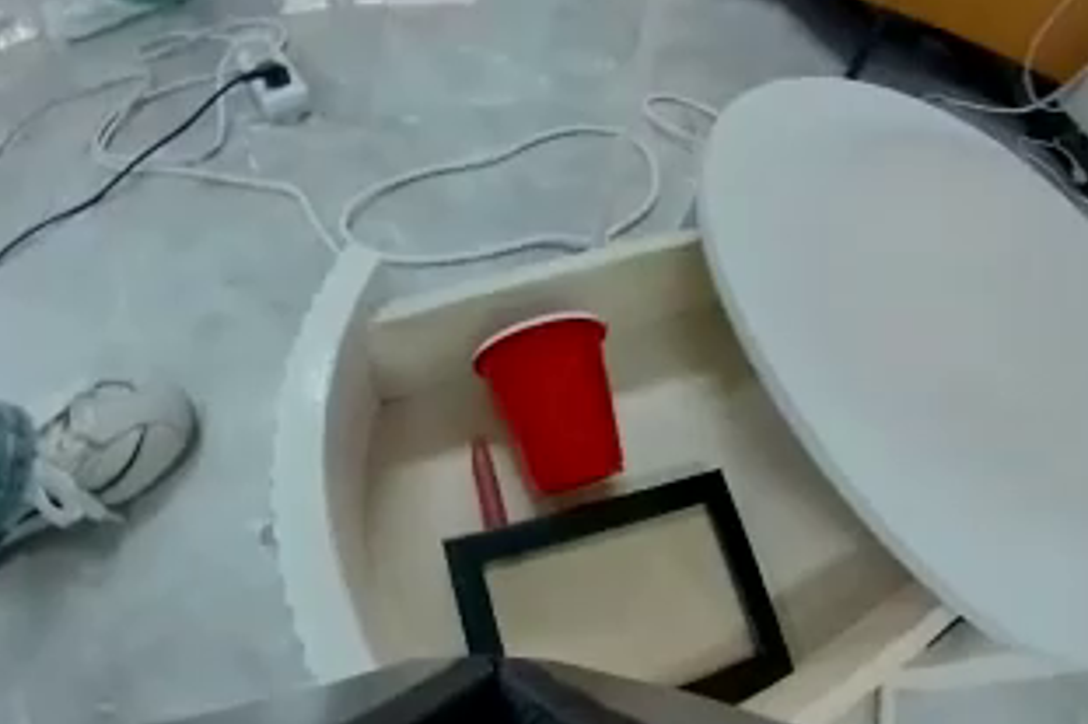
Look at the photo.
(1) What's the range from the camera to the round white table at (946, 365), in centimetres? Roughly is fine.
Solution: 22 centimetres
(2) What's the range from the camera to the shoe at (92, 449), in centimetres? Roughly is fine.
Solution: 32 centimetres
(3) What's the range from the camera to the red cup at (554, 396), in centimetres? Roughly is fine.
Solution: 26 centimetres
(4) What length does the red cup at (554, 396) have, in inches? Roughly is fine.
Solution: 4 inches
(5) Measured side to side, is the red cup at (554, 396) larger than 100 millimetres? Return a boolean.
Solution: False
